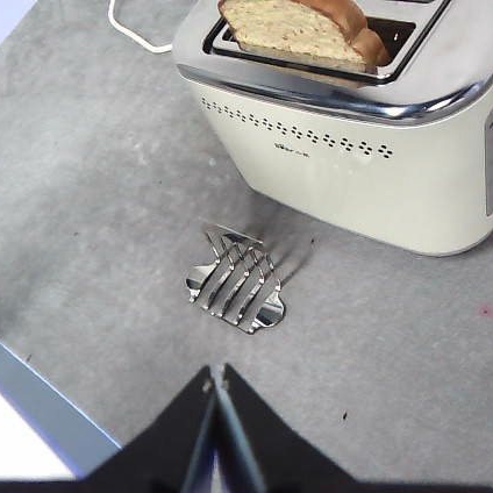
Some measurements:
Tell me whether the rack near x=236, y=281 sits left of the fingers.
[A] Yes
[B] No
B
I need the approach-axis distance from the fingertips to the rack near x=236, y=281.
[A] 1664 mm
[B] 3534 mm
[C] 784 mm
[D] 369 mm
D
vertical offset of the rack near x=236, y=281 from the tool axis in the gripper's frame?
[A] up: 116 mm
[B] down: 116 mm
B
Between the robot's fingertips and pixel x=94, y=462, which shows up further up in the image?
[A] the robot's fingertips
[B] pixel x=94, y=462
A
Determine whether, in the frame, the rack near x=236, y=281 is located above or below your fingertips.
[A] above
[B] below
A
